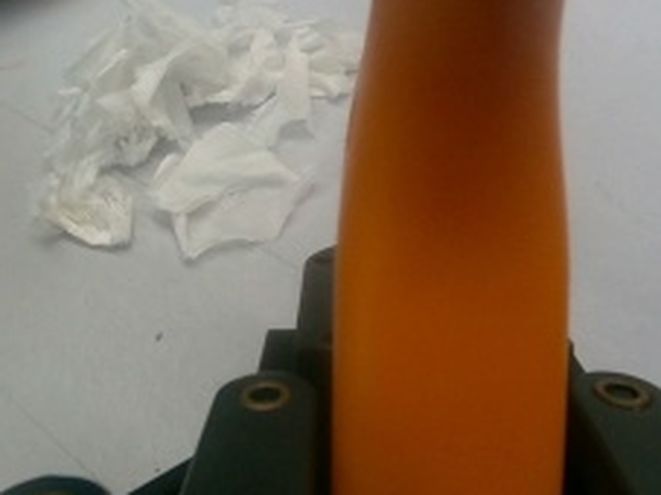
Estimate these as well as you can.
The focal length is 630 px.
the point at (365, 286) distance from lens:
3 inches
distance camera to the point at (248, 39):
11 inches
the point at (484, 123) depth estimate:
3 inches
